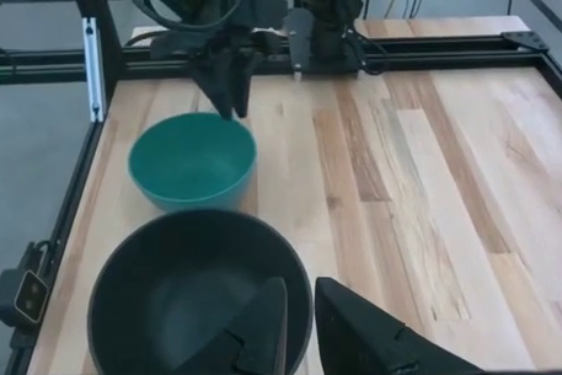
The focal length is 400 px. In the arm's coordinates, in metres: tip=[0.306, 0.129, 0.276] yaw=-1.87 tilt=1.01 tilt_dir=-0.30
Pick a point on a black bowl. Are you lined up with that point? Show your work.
Black bowl: at (187, 269)
Spot straight below the gripper: below the image
Offset right in the image ≈ -0.073 m
Offset up in the image ≈ 0.120 m
Image right, in the arm's axes = (cos(yaw), sin(yaw)) = (cos(-1.87), sin(-1.87)) = (-0.295, -0.956)
Image up, in the arm's axes = (-sin(yaw), cos(yaw)) = (0.956, -0.295)
Move = offset right × image right + offset up × image up = -0.073 × (-0.295, -0.956) + 0.120 × (0.956, -0.295) = (0.136, 0.034) m
Goal = tip + move = (0.306, 0.129) + (0.136, 0.034) = (0.442, 0.163) m
Length of the move = √(0.136² + 0.034²) = 0.140 m
Lined up (within 0.02 m)? 0.140 ≥ 0.02, so no
